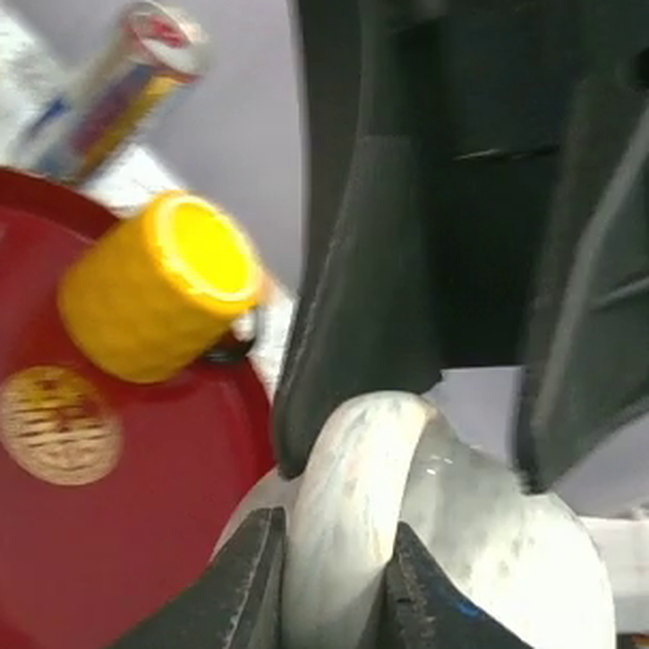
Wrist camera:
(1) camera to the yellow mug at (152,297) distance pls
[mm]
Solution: Somewhere near 455 millimeters.
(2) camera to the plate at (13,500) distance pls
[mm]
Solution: Somewhere near 418 millimeters.
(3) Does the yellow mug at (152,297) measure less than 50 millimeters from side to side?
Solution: No
